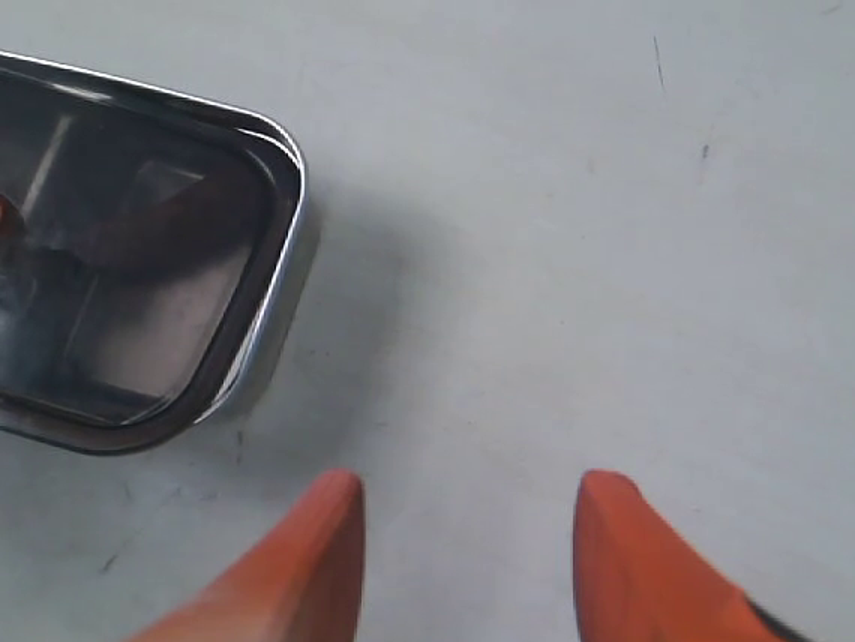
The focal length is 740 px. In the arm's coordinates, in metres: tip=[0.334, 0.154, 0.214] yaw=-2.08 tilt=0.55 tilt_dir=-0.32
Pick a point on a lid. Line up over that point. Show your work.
Lid: pixel (90, 420)
Where the gripper would land: (518, 487)
Gap right in the image: about -0.179 m
Gap up in the image: about 0.026 m
Image right, in the arm's axes = (cos(yaw), sin(yaw)) = (cos(-2.08), sin(-2.08)) = (-0.487, -0.873)
Image up, in the arm's axes = (-sin(yaw), cos(yaw)) = (0.873, -0.487)
Move = gap right * image right + gap up * image up = -0.179 * (-0.487, -0.873) + 0.026 * (0.873, -0.487) = (0.110, 0.144) m
Target = tip + move = (0.334, 0.154) + (0.110, 0.144) = (0.444, 0.298) m
Length of the move = sqrt(0.110^2 + 0.144^2) = 0.181 m
Lined up before the move (within 0.02 m)? 0.181 >= 0.02, so no
